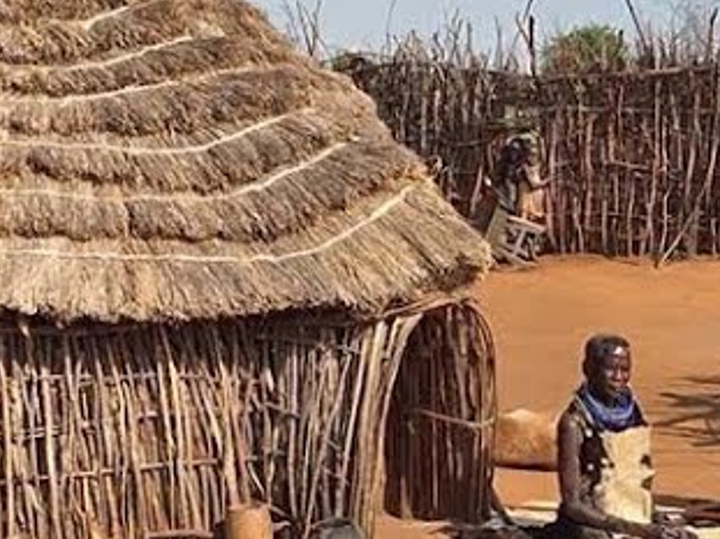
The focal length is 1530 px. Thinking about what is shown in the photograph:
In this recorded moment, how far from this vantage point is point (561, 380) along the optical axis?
11.2m

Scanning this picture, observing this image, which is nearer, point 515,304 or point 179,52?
point 179,52

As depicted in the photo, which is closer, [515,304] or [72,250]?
[72,250]

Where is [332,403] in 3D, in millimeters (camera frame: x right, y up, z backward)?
(-124, -601, -6820)

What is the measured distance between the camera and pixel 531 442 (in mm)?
9099

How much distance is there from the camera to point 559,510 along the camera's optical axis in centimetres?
705

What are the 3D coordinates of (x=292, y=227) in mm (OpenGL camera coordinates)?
(-307, 190, -7029)

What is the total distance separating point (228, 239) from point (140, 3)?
5.90 feet

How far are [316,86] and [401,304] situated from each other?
1.90 meters

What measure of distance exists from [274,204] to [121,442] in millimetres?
1328

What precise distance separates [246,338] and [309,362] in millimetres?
298

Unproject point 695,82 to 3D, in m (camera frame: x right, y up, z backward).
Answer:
(3.66, 2.04, -16.58)

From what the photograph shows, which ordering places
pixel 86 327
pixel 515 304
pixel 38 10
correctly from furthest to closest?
1. pixel 515 304
2. pixel 38 10
3. pixel 86 327

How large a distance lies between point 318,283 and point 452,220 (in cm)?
115

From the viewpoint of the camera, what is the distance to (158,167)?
7.05 meters

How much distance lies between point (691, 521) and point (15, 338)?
3.34 m

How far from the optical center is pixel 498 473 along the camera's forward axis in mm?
8975

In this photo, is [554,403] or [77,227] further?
[554,403]

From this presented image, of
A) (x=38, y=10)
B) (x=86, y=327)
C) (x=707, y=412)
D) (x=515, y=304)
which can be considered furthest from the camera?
(x=515, y=304)

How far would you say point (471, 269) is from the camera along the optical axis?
24.1 feet

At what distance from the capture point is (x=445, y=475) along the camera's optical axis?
7.81m

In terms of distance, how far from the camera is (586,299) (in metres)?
14.9

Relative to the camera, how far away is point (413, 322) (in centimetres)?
704
